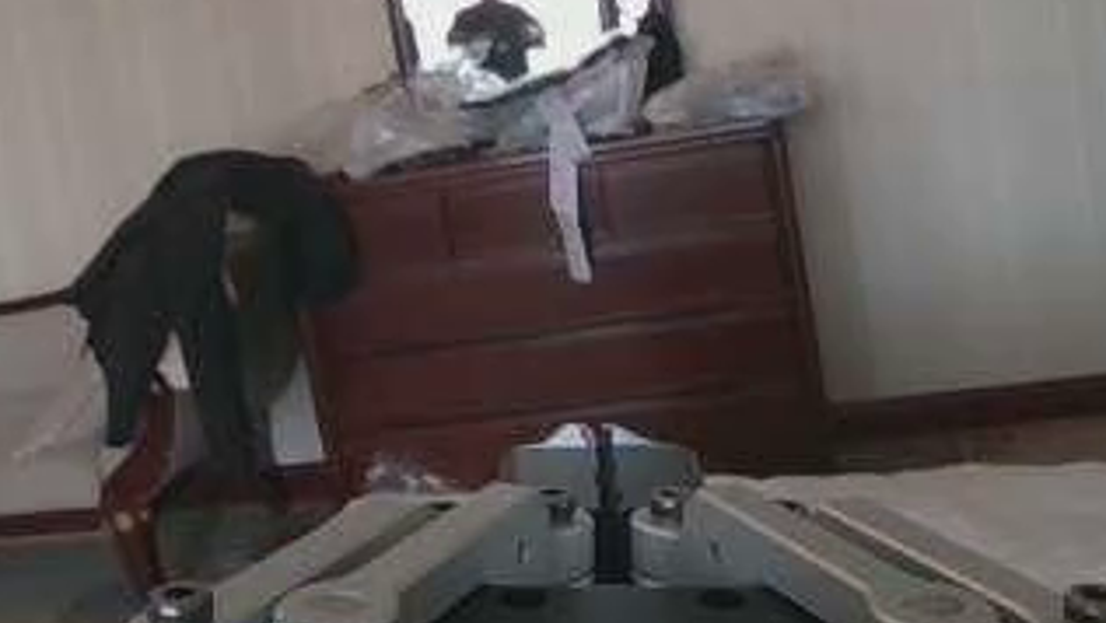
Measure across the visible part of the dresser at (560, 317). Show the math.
Physical size ≈ 115.6 cm
Opposite edges: (305, 342), (807, 294)
Size in the image = √((807 - 305)² + (342 - 294)²) = 504 px
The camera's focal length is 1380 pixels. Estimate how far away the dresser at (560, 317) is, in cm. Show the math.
Distance from the camera = focal length · physical size / size in the image = 1380 · 115.6 / 504 = 316.5 cm
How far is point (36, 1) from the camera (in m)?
3.77
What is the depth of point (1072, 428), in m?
3.26
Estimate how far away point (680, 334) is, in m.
3.02
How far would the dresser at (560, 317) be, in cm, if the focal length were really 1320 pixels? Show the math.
Distance from the camera = focal length · physical size / size in the image = 1320 · 115.6 / 504 = 302.8 cm
